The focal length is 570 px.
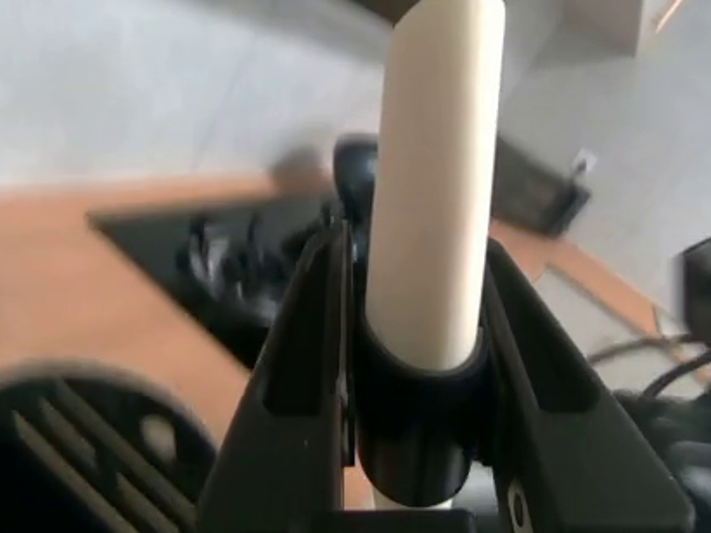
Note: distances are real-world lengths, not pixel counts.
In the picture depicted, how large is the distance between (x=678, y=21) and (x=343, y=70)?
49.07 inches

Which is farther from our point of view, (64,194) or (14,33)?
(64,194)

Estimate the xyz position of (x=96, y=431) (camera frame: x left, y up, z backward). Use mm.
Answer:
(122, -78, -264)

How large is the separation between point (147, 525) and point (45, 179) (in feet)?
2.04

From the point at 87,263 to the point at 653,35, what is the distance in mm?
1768

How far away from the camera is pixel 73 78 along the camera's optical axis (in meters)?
0.66

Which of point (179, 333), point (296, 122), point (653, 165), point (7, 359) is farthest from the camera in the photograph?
point (653, 165)

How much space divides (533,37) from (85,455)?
1.94m

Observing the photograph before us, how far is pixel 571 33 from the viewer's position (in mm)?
1888

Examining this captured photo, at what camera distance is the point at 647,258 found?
5.933ft

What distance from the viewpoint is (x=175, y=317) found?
663 mm

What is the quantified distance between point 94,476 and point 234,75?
0.74 meters

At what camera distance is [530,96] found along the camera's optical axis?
6.534 ft

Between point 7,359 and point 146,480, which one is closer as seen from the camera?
point 146,480

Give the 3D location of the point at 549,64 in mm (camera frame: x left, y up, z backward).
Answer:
(-680, 707, -1943)

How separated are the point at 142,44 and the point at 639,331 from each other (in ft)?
4.79

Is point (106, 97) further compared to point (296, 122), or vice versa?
point (296, 122)

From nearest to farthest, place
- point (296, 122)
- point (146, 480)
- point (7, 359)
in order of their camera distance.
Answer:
point (146, 480) < point (7, 359) < point (296, 122)

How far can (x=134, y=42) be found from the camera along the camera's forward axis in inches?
27.23

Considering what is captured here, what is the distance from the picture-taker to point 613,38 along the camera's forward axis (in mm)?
1770

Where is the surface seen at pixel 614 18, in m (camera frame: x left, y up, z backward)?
(-0.750, 0.717, -1.592)

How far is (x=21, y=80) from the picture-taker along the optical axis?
0.61 m

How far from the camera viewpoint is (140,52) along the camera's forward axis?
71.1cm
